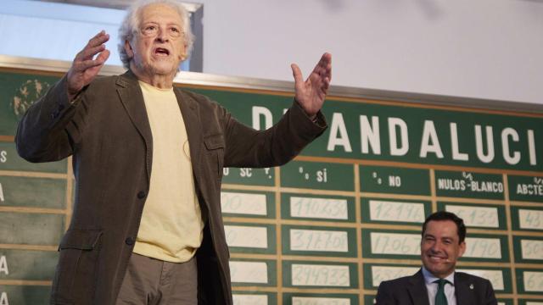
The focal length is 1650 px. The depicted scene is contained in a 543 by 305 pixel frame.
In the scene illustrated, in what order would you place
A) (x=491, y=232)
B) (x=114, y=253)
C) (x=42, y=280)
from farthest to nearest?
(x=491, y=232) → (x=42, y=280) → (x=114, y=253)

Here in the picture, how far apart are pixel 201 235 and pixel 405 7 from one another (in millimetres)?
5255

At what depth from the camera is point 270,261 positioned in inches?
303

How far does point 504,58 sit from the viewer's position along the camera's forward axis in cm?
942

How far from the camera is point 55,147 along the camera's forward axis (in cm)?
399

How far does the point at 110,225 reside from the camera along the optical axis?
391 cm

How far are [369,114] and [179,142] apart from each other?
4.24 metres

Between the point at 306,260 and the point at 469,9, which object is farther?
the point at 469,9

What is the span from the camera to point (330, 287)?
7840 millimetres

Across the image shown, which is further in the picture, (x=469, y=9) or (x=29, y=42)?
(x=469, y=9)

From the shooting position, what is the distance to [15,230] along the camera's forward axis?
278 inches

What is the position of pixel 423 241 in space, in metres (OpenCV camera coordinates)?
(0.70, 0.41, 7.61)

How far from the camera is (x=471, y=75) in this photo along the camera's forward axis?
30.3ft

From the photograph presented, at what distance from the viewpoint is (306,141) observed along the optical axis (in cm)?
455

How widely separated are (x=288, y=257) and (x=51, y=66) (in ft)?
4.64

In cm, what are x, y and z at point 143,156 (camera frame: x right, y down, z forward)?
(-31, 1, 406)

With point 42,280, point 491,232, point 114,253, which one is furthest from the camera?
point 491,232

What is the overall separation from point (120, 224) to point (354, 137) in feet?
14.7

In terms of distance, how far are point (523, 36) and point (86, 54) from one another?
6136 millimetres

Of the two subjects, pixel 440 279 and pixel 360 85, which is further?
pixel 360 85

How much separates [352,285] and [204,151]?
374 cm

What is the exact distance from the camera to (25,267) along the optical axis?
275 inches

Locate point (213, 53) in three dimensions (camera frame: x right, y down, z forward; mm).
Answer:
(-293, -498, 8320)
